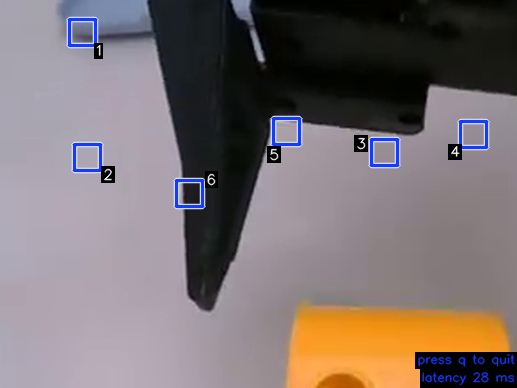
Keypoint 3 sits 38.7cm from the camera.
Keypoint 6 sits 17.8cm from the camera.
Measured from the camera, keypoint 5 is 41.9cm away.
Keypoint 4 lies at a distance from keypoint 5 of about 10.9cm.
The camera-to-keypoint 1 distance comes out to 54.5cm.
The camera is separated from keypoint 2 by 43.9cm.
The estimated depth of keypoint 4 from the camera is 38.2cm.
